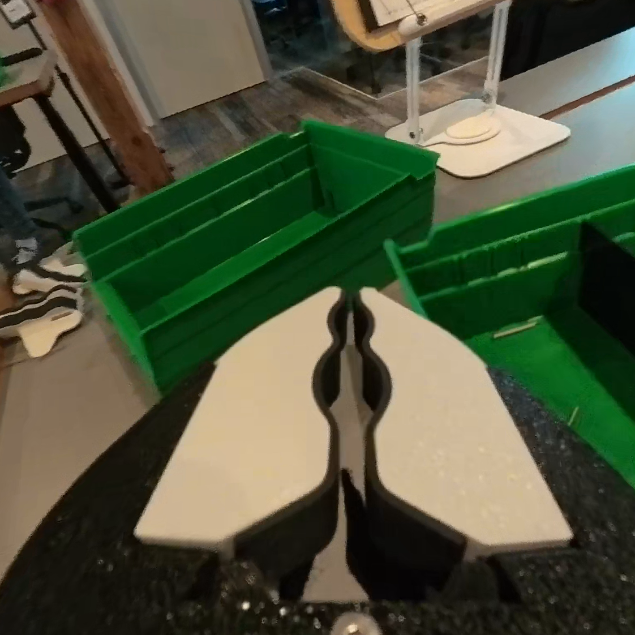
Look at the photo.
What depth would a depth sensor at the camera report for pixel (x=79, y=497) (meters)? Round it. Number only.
0.07
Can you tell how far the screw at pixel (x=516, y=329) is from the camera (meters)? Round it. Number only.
0.35
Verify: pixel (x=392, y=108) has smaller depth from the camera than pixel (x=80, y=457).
no
